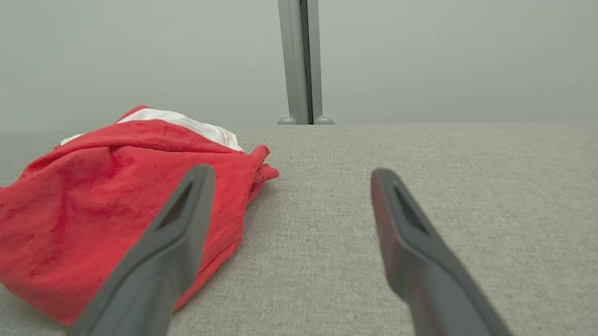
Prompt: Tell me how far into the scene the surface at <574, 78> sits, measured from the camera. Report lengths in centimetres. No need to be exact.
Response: It's about 63 cm away.

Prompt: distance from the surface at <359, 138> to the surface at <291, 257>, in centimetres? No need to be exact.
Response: It's about 18 cm.

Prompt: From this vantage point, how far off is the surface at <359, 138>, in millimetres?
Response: Somewhere near 401 mm.

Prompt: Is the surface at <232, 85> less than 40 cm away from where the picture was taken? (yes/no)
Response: No.

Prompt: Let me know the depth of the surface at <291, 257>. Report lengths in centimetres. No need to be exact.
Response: It's 25 cm away.

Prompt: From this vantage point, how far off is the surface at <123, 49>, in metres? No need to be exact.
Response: It's about 0.72 m away.

